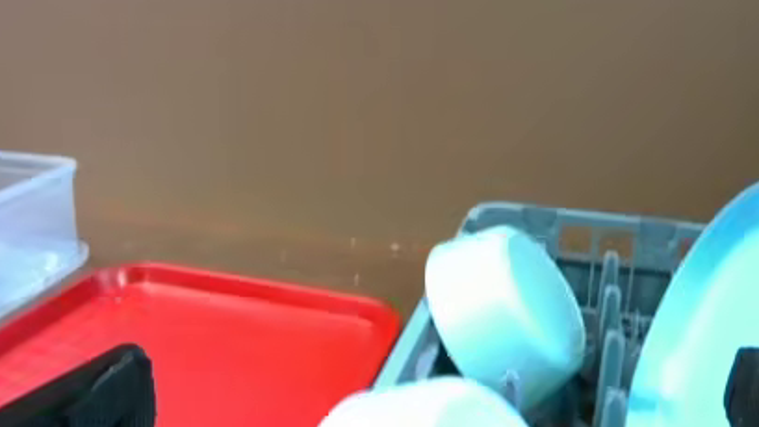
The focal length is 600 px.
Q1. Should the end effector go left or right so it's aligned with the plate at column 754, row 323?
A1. right

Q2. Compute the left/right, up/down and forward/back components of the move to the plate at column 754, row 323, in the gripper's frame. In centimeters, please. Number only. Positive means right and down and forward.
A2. (15.9, 13.5, 17.2)

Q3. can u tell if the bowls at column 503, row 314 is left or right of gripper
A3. right

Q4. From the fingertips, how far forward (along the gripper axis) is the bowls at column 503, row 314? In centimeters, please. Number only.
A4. 19.8

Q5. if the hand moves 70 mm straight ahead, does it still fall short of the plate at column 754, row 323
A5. Yep.

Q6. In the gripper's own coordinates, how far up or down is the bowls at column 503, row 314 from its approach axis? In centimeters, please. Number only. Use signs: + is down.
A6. 15.0

